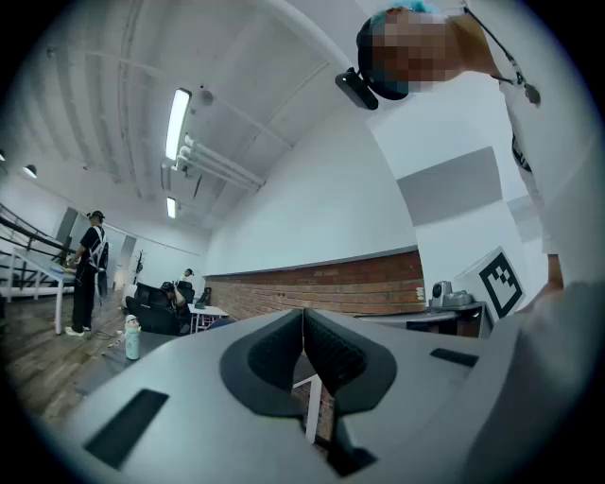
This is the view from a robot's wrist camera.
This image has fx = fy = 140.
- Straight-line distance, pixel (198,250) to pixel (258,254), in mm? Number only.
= 4406
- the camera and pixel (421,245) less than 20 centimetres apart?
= no
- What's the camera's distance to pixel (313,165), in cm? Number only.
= 137.9
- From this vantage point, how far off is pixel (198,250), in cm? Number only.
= 457.5
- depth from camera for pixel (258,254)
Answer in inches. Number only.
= 63.5
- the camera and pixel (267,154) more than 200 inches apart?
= no
